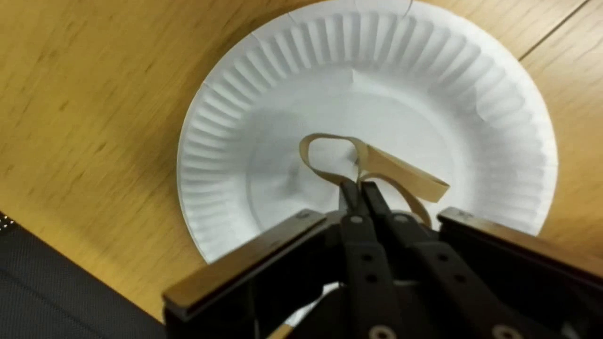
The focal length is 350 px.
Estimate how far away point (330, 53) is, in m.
0.192
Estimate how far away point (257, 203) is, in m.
0.238
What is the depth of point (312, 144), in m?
0.217
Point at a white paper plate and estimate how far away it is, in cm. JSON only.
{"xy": [212, 188], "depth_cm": 23.1}
